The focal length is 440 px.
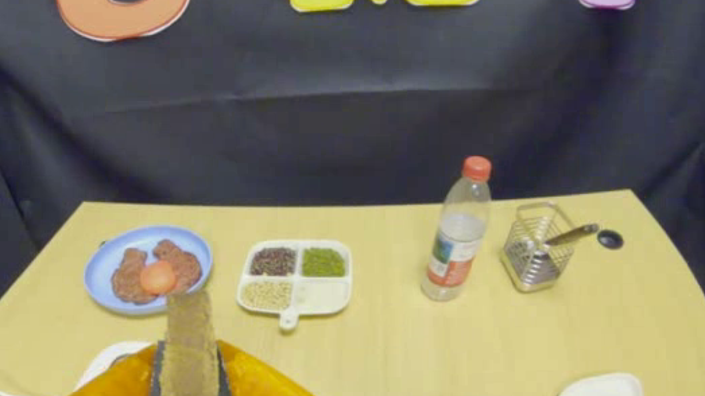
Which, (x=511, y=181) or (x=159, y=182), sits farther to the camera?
(x=511, y=181)

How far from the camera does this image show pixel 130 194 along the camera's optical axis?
87.0cm

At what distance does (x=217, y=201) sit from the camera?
2.977ft

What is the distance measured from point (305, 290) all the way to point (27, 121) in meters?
0.73

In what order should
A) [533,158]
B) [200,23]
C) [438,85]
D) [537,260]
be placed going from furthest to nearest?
[533,158]
[438,85]
[200,23]
[537,260]

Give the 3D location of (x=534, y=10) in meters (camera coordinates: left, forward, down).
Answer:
(-0.405, 0.744, -0.398)

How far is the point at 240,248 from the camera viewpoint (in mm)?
695

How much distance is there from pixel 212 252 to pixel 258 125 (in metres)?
0.31

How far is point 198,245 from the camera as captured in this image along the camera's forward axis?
0.66m

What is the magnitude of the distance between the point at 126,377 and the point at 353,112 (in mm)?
774

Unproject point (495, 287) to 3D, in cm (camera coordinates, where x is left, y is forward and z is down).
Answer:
(-22.8, 62.7, 15.6)

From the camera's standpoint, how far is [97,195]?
34.08 inches

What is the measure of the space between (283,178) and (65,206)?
1.743 feet

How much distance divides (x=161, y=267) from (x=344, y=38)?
562 millimetres

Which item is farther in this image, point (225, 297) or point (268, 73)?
point (268, 73)

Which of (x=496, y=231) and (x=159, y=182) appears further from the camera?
(x=159, y=182)

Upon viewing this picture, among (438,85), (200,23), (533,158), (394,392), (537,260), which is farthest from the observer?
(533,158)

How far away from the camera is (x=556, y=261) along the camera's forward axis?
57.2 cm

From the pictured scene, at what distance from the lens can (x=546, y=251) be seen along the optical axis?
56.4cm

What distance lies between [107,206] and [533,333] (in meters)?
0.82

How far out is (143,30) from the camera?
697mm

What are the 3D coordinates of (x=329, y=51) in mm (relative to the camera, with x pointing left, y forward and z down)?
(31, 774, -310)

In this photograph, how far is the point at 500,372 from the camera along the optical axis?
48.8 cm
